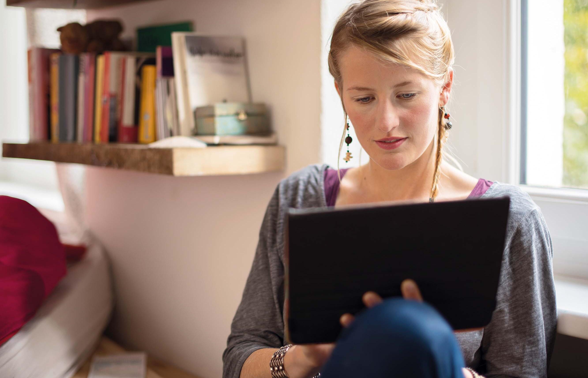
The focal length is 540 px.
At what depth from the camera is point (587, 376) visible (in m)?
1.09

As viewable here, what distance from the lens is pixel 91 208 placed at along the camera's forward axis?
2.01 m

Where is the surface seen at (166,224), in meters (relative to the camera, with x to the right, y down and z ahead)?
(-0.39, 0.11, 1.66)

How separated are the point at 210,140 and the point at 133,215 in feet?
2.29

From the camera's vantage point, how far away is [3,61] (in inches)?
111

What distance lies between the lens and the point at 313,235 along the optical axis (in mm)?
604

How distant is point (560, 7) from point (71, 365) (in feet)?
4.97

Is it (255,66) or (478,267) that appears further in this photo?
(255,66)

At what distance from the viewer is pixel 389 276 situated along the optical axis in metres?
0.62

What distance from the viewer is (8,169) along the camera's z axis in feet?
9.62

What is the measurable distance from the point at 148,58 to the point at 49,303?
72cm

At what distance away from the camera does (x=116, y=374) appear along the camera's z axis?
1500 millimetres

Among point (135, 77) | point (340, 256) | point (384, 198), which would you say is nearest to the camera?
point (340, 256)

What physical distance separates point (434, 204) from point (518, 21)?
0.83m

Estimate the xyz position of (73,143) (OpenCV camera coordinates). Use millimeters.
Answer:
(-638, -133, 1563)

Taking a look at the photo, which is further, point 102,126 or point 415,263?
point 102,126

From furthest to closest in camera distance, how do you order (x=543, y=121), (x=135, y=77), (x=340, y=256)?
(x=135, y=77)
(x=543, y=121)
(x=340, y=256)

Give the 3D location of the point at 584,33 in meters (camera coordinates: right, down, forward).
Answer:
(0.63, -0.34, 1.17)

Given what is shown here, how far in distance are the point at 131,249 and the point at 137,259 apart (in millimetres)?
48

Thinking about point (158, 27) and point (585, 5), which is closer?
point (585, 5)

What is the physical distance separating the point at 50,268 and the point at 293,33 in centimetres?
87

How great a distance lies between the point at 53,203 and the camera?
2.39 m

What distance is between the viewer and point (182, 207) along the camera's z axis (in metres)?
1.59
